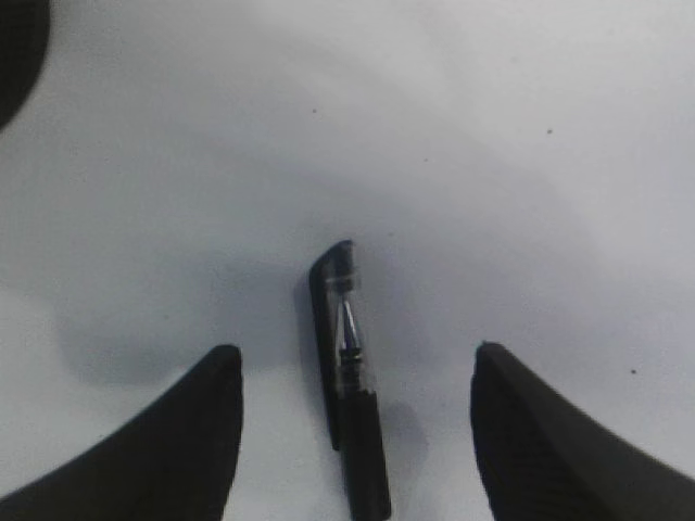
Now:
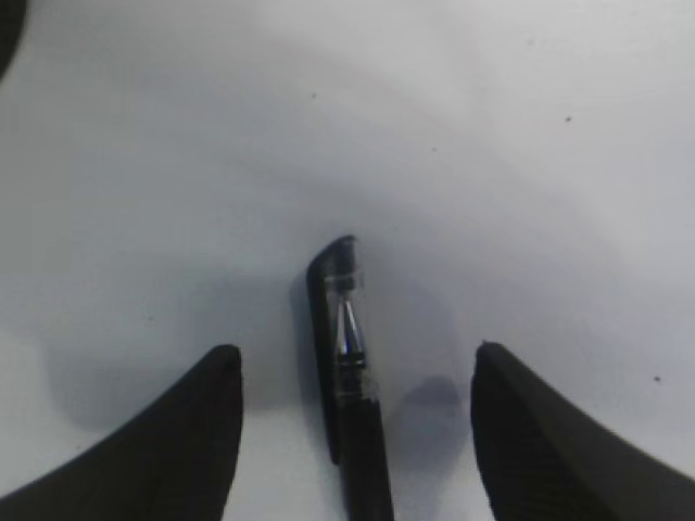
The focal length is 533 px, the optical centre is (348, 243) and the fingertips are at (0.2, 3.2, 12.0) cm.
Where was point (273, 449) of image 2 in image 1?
[275, 430]
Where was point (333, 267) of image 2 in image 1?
[333, 270]
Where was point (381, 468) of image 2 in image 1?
[378, 457]
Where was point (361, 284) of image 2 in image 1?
[358, 286]
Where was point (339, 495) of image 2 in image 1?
[339, 480]
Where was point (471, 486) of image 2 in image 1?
[460, 474]
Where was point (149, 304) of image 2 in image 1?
[162, 294]
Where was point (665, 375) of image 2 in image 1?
[640, 367]
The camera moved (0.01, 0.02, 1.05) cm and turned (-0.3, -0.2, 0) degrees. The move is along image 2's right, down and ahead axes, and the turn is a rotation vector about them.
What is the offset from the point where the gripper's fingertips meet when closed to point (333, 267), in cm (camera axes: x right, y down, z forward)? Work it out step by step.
In image 1: (333, 270)
Lens distortion: small
Corrected for the turn = (333, 270) rotated by (0.3, 0.2, 0) degrees = (335, 267)
Parallax in x = 335 - 333 = 2 px, too small to triangulate
Estimated depth ≈ 12.1 cm
Right of the camera = (x - centre x) × depth / focal length = (333 - 348) × 12.1 / 533 = -0.3 cm
Down from the camera = (y - centre y) × depth / focal length = (267 - 243) × 12.1 / 533 = 0.5 cm
From the fingertips = (right, down, depth) - fingertips = (-0.3, 0.5, 12.1) - (0.2, 3.2, 12.0) = (-0.5, -2.7, 0.1) cm
Is that point where the fingertips would close? no
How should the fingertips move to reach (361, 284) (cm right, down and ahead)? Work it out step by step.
In image 1: (358, 286)
Lens distortion: small
Corrected for the turn = (358, 286) rotated by (0.3, 0.2, 0) degrees = (360, 283)
Parallax in x = 360 - 361 = -1 px, too small to triangulate
Estimated depth ≈ 12.5 cm
Right of the camera = (x - centre x) × depth / focal length = (361 - 348) × 12.5 / 533 = 0.3 cm
Down from the camera = (y - centre y) × depth / focal length = (284 - 243) × 12.5 / 533 = 1.0 cm
From the fingertips = (right, down, depth) - fingertips = (0.3, 1.0, 12.5) - (0.2, 3.2, 12.0) = (0.1, -2.2, 0.5) cm
Is that point where the fingertips would close? no
